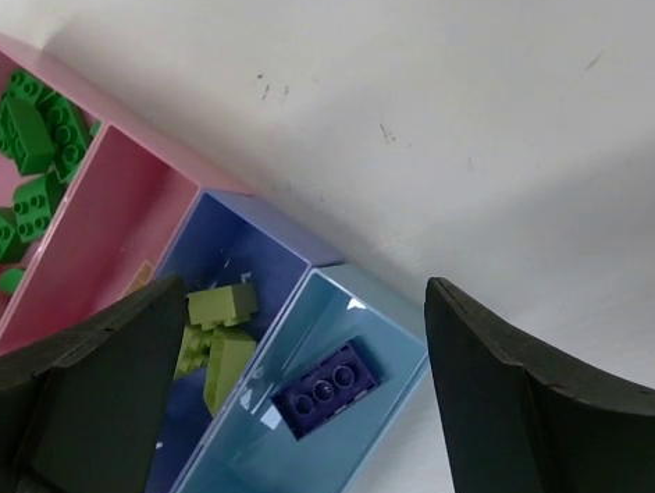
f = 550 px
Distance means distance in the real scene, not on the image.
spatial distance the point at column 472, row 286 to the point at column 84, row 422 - 26 centimeters
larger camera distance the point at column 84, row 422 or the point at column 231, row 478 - the point at column 231, row 478
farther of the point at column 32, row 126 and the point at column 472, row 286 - the point at column 32, row 126
